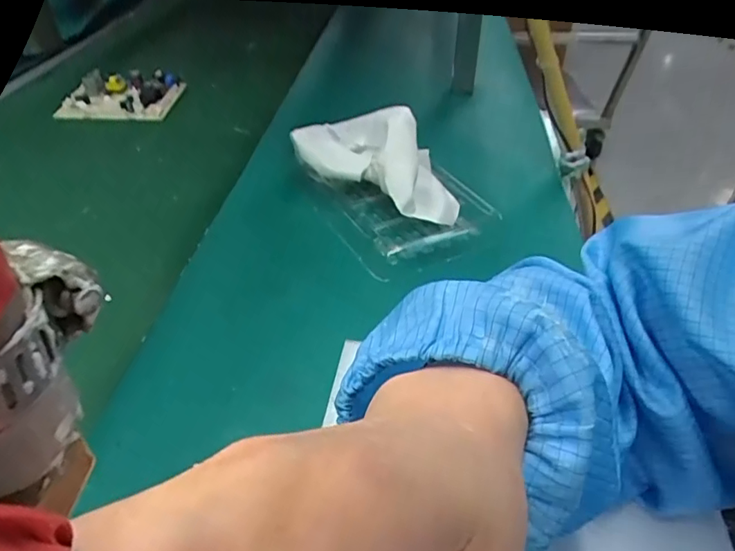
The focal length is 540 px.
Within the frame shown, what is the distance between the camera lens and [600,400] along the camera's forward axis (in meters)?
0.18

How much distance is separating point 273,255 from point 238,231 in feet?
0.14

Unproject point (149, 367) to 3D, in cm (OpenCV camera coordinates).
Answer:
(-18.1, 7.7, 45.1)

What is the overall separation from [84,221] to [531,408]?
498 mm

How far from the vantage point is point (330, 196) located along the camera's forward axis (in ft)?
1.70

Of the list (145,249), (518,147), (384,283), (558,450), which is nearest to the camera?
(558,450)

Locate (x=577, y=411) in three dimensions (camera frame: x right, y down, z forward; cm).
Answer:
(6.4, 4.1, 16.6)

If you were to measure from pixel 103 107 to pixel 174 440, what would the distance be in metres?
0.52

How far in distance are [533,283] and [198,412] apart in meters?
0.30

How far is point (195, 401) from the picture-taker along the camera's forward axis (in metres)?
0.45

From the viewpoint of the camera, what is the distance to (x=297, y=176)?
0.54 metres

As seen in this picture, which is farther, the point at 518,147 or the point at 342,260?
the point at 518,147

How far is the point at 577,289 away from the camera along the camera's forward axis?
0.877 feet

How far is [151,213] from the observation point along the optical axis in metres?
0.55

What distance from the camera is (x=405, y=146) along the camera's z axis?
0.48 m

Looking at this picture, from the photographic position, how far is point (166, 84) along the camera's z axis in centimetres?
78.1

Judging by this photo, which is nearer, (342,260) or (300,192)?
(342,260)

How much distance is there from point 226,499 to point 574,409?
115 millimetres

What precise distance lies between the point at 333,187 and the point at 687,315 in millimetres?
355

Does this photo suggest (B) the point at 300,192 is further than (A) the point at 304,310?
Yes

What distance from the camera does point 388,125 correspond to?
0.49 meters

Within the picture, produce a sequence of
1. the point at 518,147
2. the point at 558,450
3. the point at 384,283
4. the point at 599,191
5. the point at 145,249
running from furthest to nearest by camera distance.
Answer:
1. the point at 599,191
2. the point at 518,147
3. the point at 145,249
4. the point at 384,283
5. the point at 558,450

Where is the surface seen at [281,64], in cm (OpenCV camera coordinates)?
(-18.3, -44.9, 115.4)
